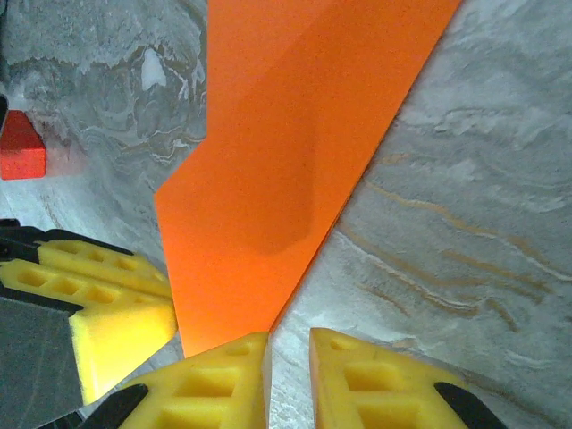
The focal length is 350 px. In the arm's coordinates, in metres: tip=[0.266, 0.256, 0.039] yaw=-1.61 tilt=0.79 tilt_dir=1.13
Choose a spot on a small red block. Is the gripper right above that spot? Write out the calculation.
Small red block: at (22, 149)
Spot straight below the gripper: (341, 316)
Error right in the picture ≈ -0.278 m
Error up in the picture ≈ 0.061 m
Picture right, in the arm's axes = (cos(yaw), sin(yaw)) = (cos(-1.61), sin(-1.61)) = (-0.039, -0.999)
Picture up, in the arm's axes = (-sin(yaw), cos(yaw)) = (0.999, -0.039)
Move = error right × picture right + error up × picture up = -0.278 × (-0.039, -0.999) + 0.061 × (0.999, -0.039) = (0.072, 0.275) m
Goal = tip + move = (0.266, 0.256) + (0.072, 0.275) = (0.338, 0.531) m
Length of the move = √(0.072² + 0.275²) = 0.284 m
Lined up (within 0.02 m)? 0.284 ≥ 0.02, so no
